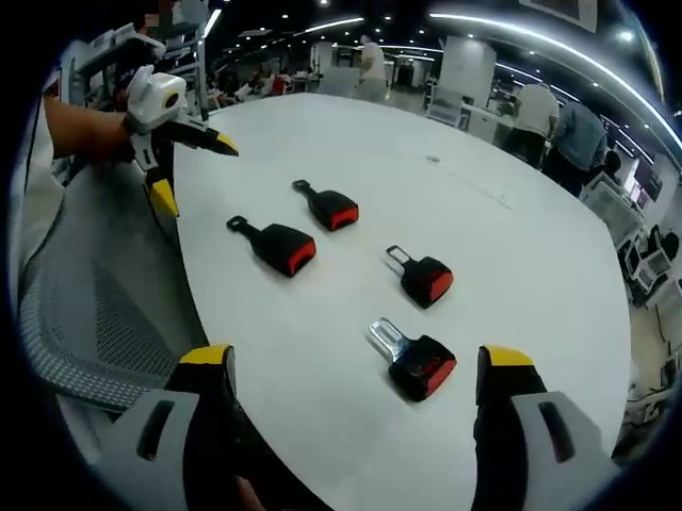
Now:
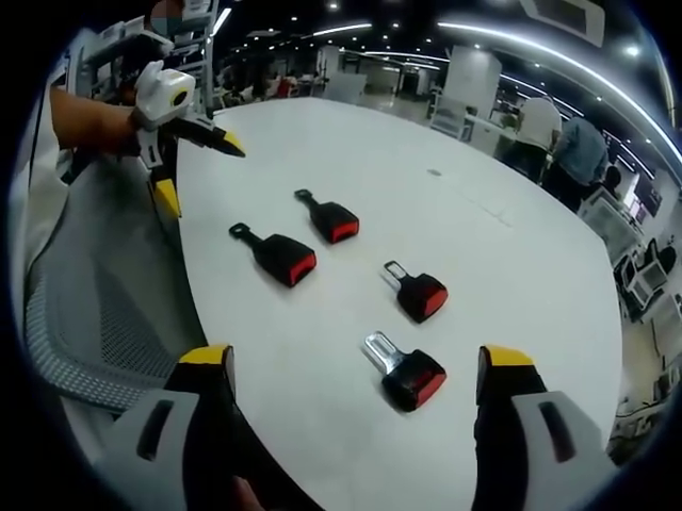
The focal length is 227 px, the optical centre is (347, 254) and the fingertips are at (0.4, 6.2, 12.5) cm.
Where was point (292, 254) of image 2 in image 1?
[291, 244]
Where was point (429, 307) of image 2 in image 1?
[435, 291]
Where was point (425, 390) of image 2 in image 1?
[435, 377]
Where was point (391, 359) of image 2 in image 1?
[397, 346]
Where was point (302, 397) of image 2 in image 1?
[305, 390]
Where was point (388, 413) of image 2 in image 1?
[396, 403]
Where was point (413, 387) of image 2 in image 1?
[422, 375]
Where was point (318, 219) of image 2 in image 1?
[316, 208]
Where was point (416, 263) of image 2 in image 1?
[419, 248]
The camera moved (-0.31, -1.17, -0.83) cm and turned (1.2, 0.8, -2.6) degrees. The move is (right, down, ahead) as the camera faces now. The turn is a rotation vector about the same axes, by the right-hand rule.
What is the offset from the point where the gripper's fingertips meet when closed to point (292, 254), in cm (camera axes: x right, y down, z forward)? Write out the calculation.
Match in image 1: (291, 244)
Lens distortion: small
Without the rotation = (291, 244) rotated by (-1.2, -0.8, 2.6) degrees = (288, 246)
Disparity in y = 246 − 254 = -8 px, too small to triangulate
Depth ≈ 27.7 cm
Right of the camera = (x − centre x) × depth / focal length = (292 − 347) × 27.7 / 227 = -6.7 cm
Down from the camera = (y − centre y) × depth / focal length = (254 − 254) × 27.7 / 227 = 0.0 cm
Offset = (right, down, depth) − fingertips = (-6.7, 0.0, 27.7) − (0.4, 6.2, 12.5) = (-7.1, -6.2, 15.2) cm
Would the fingertips close on that exact spot? no
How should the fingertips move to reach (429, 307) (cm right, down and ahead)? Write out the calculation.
Match in image 1: (435, 291)
Lens distortion: small
Without the rotation = (435, 291) rotated by (-1.2, -0.8, 2.6) degrees = (430, 300)
Disparity in y = 300 − 307 = -7 px, too small to triangulate
Depth ≈ 25.3 cm
Right of the camera ≈ 9.9 cm
Down from the camera ≈ 6.3 cm
Offset = (right, down, depth) − fingertips = (9.9, 6.3, 25.3) − (0.4, 6.2, 12.5) = (9.5, 0.1, 12.8) cm
Would the fingertips close on that exact spot? no
